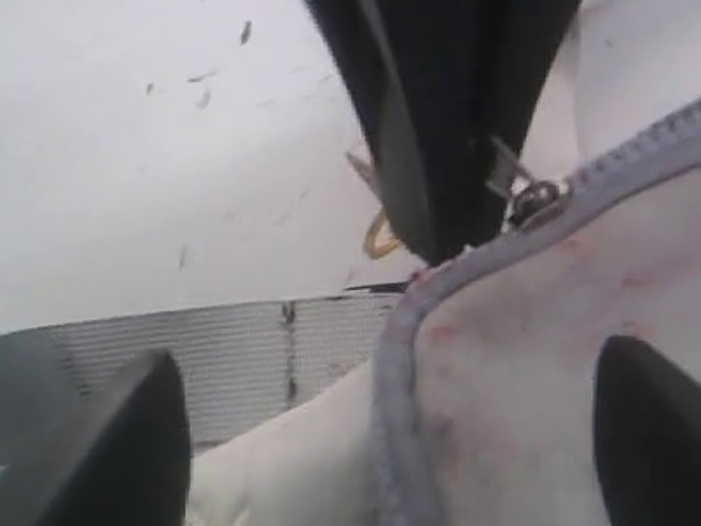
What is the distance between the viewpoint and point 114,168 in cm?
28.8

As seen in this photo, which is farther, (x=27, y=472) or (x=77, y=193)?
(x=77, y=193)

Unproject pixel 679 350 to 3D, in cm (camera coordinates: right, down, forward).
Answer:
(5.8, 1.5, 15.2)

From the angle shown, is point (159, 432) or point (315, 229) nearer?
point (159, 432)

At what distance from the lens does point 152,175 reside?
0.287 metres

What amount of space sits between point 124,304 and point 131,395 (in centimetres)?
17.5

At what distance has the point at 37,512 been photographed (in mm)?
82

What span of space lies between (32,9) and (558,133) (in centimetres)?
19.3

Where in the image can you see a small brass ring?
(376, 231)

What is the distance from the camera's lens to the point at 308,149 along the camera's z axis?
29.0cm

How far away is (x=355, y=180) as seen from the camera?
0.939 ft

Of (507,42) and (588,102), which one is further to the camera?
(588,102)

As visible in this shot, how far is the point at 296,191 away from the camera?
28.5 cm

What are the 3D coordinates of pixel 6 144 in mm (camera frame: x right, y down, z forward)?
(-115, -40, 291)

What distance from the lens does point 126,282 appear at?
0.906 ft

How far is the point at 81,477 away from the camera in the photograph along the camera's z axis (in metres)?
0.088

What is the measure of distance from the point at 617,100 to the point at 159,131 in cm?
15.9

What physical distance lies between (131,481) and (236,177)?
7.68 inches
